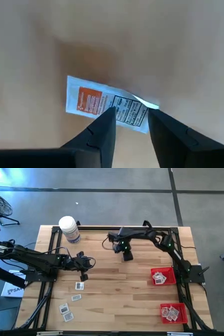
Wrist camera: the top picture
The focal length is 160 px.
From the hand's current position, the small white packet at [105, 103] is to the left.
